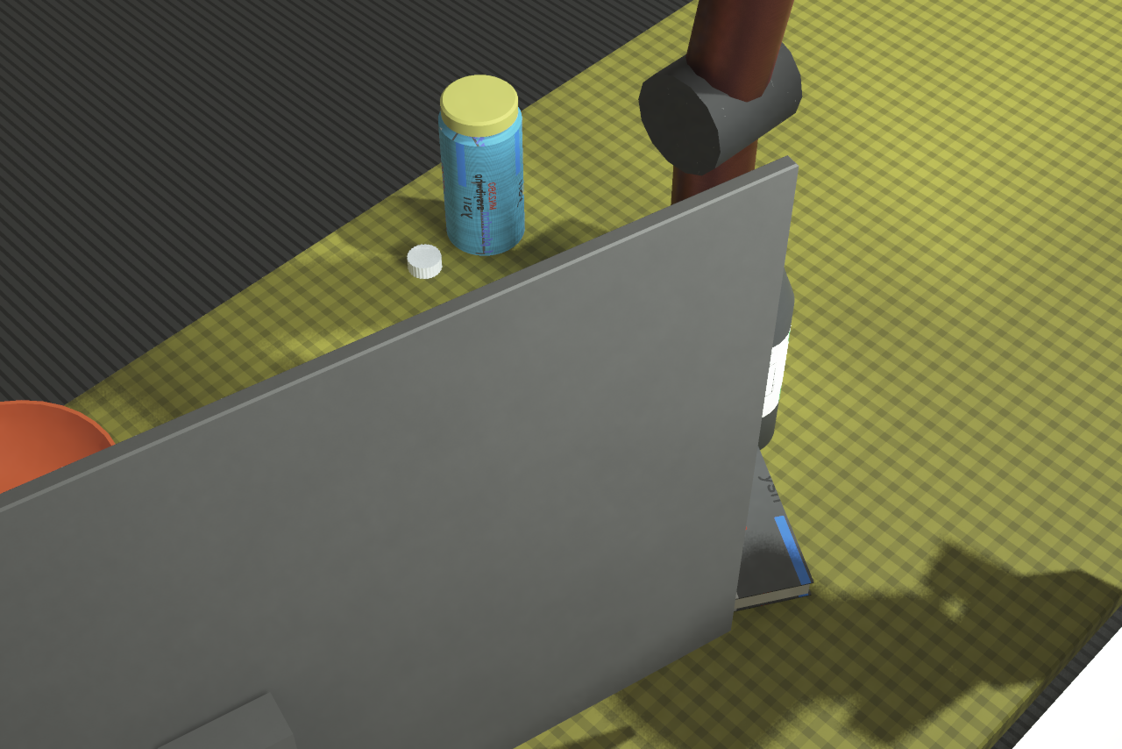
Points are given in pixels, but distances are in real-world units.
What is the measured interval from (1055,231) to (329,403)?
0.87 m

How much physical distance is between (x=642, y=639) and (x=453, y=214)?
1.584 feet

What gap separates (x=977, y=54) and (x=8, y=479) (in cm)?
92.2

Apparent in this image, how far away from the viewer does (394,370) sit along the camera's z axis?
24.88 inches

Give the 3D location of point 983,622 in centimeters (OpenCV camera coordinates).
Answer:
(28.5, 16.7, 108.6)

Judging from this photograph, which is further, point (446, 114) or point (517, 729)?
point (446, 114)

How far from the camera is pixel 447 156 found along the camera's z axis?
48.82 inches

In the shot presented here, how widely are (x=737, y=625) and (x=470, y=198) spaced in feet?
1.31

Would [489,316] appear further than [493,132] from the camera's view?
No

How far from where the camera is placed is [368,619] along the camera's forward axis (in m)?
0.74

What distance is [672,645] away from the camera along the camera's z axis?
0.94 m

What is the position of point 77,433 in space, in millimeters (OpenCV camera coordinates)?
(-349, 43, 1161)

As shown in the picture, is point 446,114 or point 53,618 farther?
point 446,114

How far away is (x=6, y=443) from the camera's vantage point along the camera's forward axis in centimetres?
116.9

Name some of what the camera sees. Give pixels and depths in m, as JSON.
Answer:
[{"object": "cap", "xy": [424, 261], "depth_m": 1.292}]

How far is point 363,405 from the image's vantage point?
63.6 cm

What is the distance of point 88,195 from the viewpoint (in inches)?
106.96

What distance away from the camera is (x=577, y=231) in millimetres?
1331
